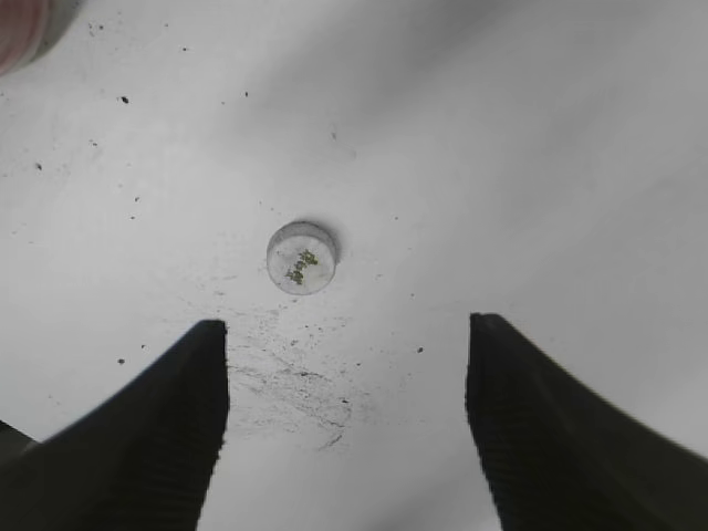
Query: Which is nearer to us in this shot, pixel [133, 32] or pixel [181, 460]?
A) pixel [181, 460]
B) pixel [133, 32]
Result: A
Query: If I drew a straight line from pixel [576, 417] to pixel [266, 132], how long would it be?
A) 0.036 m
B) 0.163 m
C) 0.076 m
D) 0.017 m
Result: B
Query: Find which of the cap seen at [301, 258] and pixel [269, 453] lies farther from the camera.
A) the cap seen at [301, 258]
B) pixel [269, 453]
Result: B
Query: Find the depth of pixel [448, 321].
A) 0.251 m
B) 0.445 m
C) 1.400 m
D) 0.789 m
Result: A
